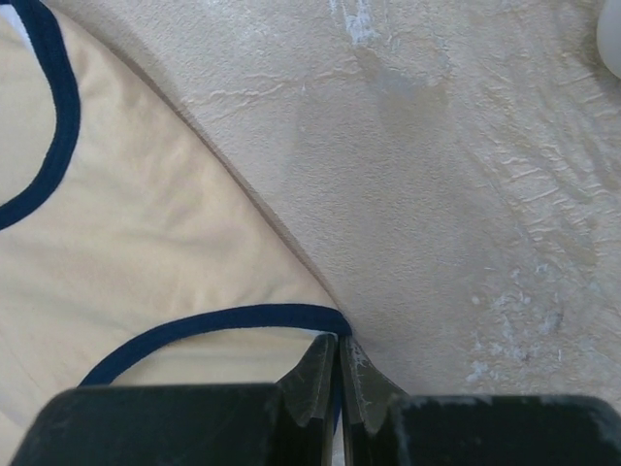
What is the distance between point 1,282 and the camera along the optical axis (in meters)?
0.16

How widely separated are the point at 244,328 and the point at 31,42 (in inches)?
4.54

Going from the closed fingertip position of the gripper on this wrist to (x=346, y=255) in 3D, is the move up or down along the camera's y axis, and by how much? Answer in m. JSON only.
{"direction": "up", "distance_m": 0.030}

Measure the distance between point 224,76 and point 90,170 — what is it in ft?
0.18

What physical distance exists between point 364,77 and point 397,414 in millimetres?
119

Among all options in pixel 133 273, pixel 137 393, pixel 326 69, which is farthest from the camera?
pixel 133 273

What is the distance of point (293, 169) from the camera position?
142mm

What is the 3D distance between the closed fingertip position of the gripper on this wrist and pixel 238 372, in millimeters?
42

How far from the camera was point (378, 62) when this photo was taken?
13.1 centimetres

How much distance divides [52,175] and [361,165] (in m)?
0.10

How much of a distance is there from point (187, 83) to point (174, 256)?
0.06 metres

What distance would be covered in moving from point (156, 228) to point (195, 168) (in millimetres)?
25

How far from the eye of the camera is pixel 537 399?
3.2 cm

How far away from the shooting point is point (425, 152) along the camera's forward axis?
13.5 cm

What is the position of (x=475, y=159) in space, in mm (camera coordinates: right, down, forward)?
(54, -24, 134)

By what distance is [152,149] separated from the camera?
143mm

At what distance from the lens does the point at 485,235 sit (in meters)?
0.14

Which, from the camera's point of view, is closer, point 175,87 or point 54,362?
point 175,87

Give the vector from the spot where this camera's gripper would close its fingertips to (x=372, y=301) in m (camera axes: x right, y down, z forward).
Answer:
(0.013, -0.014, 0.004)

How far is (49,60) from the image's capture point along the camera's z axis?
0.14 metres

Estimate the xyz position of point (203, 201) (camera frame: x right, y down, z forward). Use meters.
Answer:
(-0.035, -0.010, 0.144)

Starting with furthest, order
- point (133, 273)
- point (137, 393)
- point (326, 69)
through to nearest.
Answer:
1. point (133, 273)
2. point (326, 69)
3. point (137, 393)

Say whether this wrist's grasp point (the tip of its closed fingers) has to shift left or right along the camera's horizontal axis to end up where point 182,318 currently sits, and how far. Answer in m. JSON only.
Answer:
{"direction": "left", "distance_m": 0.055}

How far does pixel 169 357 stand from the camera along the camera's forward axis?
16.1cm

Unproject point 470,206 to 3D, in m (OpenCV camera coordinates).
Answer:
(0.054, -0.009, 0.137)

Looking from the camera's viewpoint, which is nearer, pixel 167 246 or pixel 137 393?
pixel 137 393

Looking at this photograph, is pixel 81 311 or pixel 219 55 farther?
pixel 81 311
